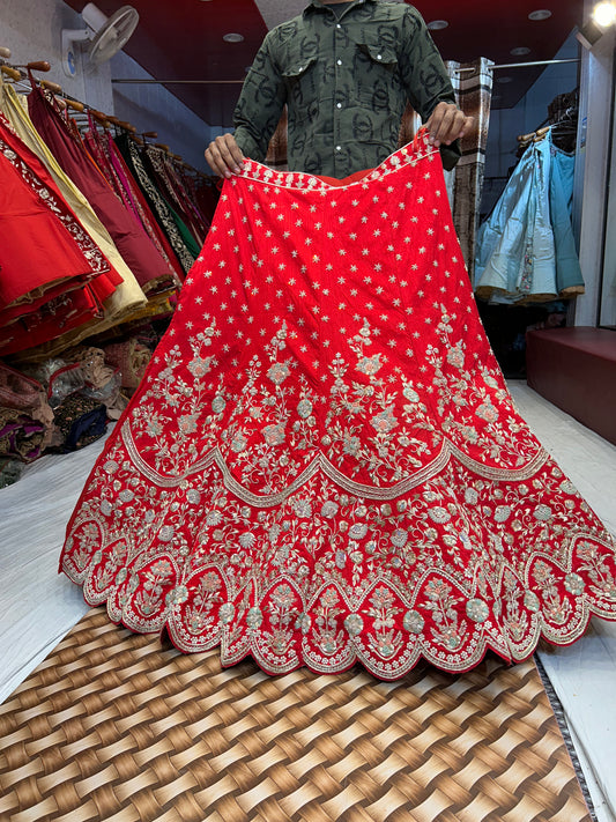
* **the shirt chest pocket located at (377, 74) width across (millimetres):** 102
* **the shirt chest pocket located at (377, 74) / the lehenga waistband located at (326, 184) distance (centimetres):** 35
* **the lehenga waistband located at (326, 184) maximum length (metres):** 0.45
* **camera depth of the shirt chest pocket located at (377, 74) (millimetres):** 1851
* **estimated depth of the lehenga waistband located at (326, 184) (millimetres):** 1715
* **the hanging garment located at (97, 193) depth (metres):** 2.75
